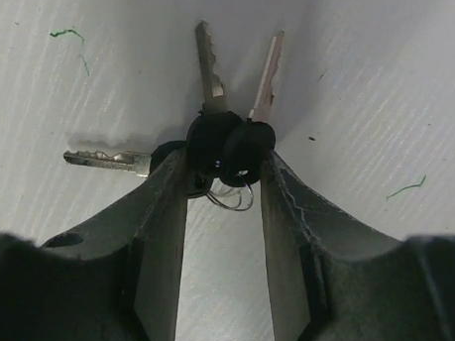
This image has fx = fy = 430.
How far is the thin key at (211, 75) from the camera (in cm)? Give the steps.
Physical size ≈ 2.8 cm
Endpoints: (208, 31), (215, 112)
Apparent size = √((215 - 208)² + (112 - 31)²) = 81 px
Depth = focal length × physical size / apparent size = 430 × 2.8 / 81 = 14.9 cm
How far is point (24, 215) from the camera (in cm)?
17.1
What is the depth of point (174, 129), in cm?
15.5
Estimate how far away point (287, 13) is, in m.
0.14
